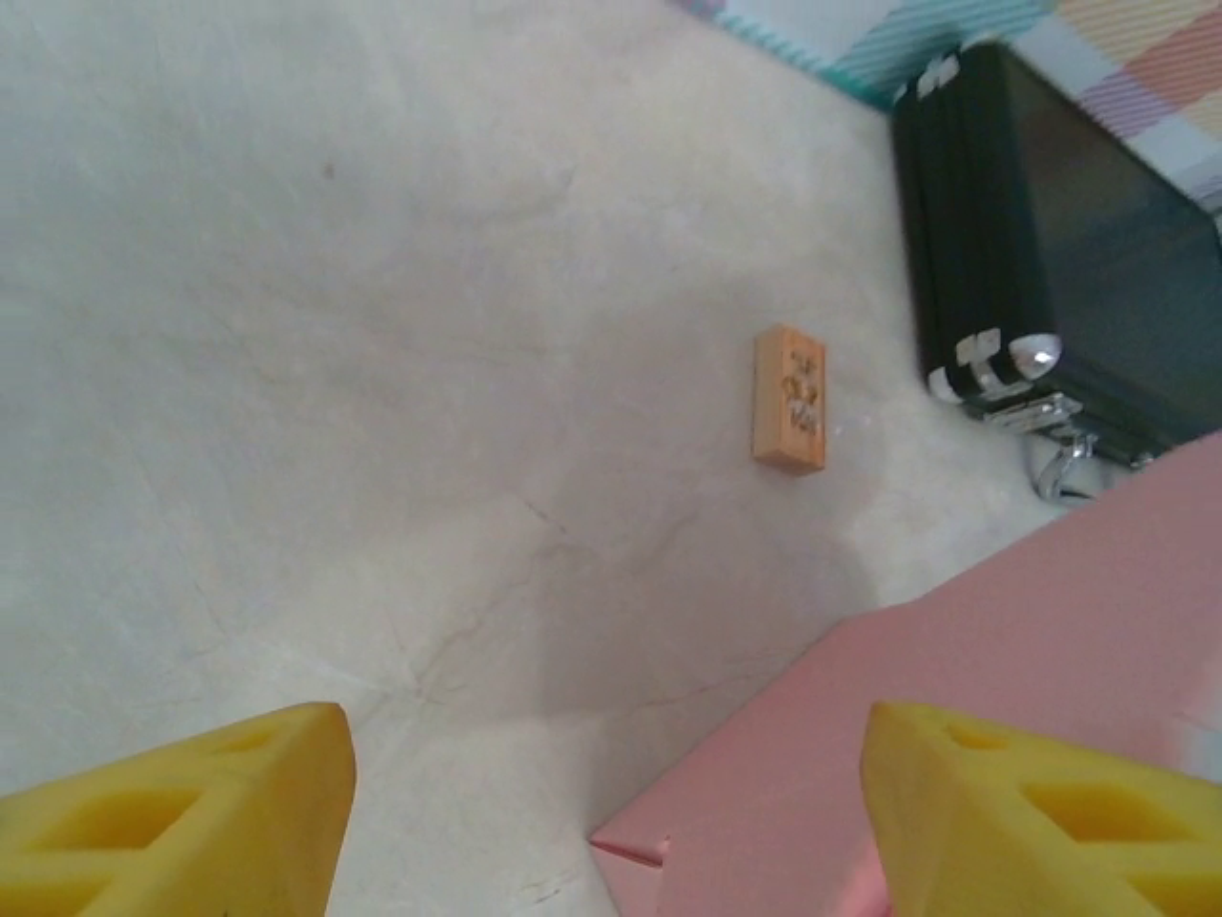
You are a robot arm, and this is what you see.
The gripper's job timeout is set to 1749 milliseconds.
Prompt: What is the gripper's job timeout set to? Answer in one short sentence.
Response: The job timeout is set to 1749 milliseconds.

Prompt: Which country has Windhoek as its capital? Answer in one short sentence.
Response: Windhoek is the capital of Namibia.

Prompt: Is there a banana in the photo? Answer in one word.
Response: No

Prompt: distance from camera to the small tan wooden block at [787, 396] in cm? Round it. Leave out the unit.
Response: 31

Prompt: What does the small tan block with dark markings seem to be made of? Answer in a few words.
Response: Wood

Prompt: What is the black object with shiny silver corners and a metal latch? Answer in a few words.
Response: A hard-sided case

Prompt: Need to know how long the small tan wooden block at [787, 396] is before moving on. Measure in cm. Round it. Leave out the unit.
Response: 6

